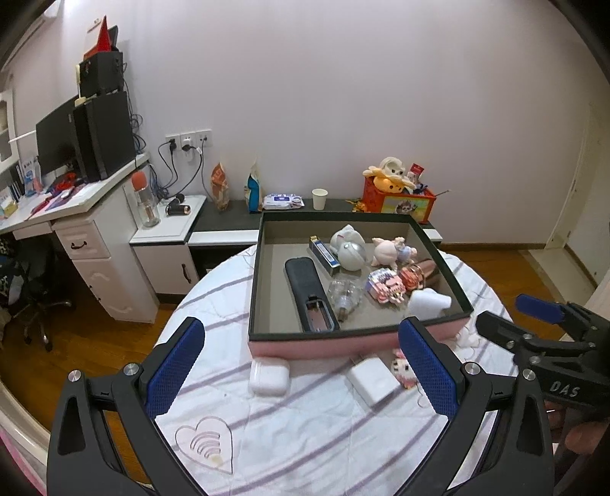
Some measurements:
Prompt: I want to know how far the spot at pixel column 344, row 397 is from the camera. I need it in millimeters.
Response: Roughly 219 millimeters from the viewpoint.

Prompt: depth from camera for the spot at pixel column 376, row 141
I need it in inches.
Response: Looks like 41.7 inches.

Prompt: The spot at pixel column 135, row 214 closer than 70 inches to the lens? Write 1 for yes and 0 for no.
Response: 1

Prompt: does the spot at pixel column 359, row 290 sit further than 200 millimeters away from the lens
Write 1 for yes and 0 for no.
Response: 1

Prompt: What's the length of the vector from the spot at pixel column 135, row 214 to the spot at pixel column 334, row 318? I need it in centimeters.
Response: Just about 104.0 centimeters.

